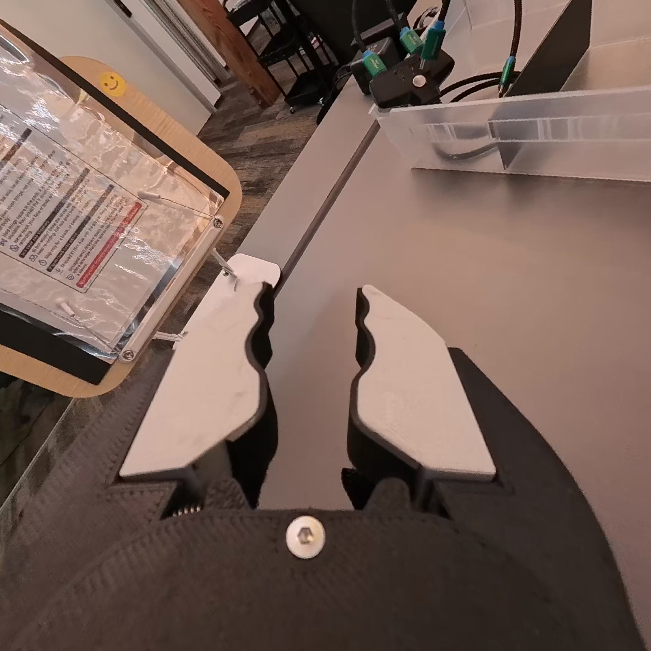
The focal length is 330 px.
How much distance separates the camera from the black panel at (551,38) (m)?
0.317 metres
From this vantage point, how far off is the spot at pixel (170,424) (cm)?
7.1 centimetres
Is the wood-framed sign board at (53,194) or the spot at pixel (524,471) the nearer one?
the spot at pixel (524,471)
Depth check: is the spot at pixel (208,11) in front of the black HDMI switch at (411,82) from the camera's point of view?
no
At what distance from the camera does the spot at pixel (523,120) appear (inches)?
11.4 inches
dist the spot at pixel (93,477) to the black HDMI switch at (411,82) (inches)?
17.9 inches
